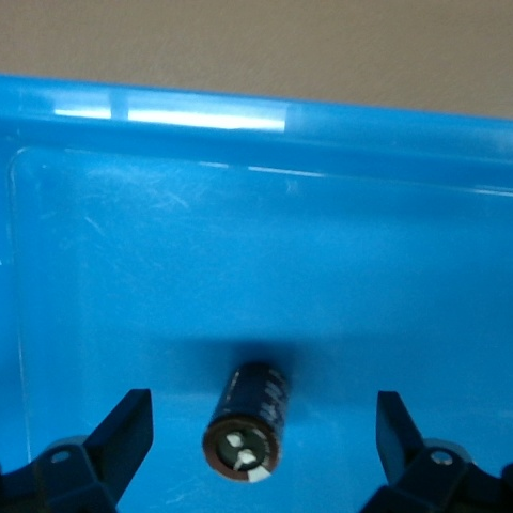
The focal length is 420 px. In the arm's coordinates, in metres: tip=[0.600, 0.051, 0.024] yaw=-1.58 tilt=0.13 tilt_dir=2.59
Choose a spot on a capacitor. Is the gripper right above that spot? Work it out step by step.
Capacitor: pixel (249, 422)
Where the gripper would land: (263, 417)
Gap right in the picture ≈ -0.004 m
Gap up in the picture ≈ 0.006 m
Picture right, in the arm's axes = (cos(yaw), sin(yaw)) = (cos(-1.58), sin(-1.58)) = (-0.009, -1.000)
Picture up, in the arm's axes = (-sin(yaw), cos(yaw)) = (1.000, -0.009)
Move = gap right * picture right + gap up * picture up = -0.004 * (-0.009, -1.000) + 0.006 * (1.000, -0.009) = (0.006, 0.004) m
New position = tip + move = (0.600, 0.051) + (0.006, 0.004) = (0.606, 0.055) m
Distance to move = sqrt(0.006^2 + 0.004^2) = 0.007 m
Lined up (within 0.02 m)? 0.007 < 0.02, so yes
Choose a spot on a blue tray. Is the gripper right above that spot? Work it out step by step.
Blue tray: pixel (393, 246)
Where the gripper would land: (263, 417)
Gap right in the picture ≈ 0.053 m
Gap up in the picture ≈ 0.064 m
Picture right, in the arm's axes = (cos(yaw), sin(yaw)) = (cos(-1.58), sin(-1.58)) = (-0.009, -1.000)
Picture up, in the arm's axes = (-sin(yaw), cos(yaw)) = (1.000, -0.009)
Move = gap right * picture right + gap up * picture up = 0.053 * (-0.009, -1.000) + 0.064 * (1.000, -0.009) = (0.064, -0.054) m
New position = tip + move = (0.600, 0.051) + (0.064, -0.054) = (0.664, -0.003) m
Distance to move = sqrt(0.064^2 + (-0.054)^2) = 0.084 m
Lined up (within 0.02 m)? 0.084 >= 0.02, so no
